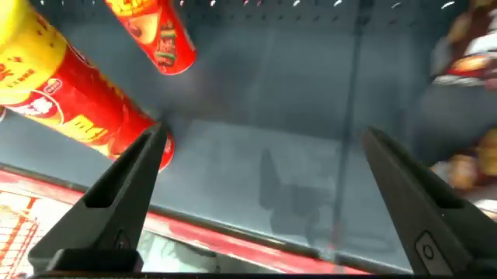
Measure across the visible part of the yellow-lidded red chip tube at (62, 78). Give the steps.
Real size ≈ 5.9 cm
Edges: (27, 116), (84, 56)
Apparent size = √((84 − 27)² + (116 − 56)²) = 83 px
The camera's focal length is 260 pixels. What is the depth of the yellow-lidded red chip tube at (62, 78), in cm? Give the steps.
Depth = focal length × real size ÷ apparent size = 260 × 5.9 ÷ 83 = 18.5 cm
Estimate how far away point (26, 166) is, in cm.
37.8
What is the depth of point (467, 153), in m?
0.237
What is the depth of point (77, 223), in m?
0.070
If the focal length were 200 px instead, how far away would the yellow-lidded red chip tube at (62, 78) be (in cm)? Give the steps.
Depth = focal length × real size ÷ apparent size = 200 × 5.9 ÷ 83 = 14.2 cm
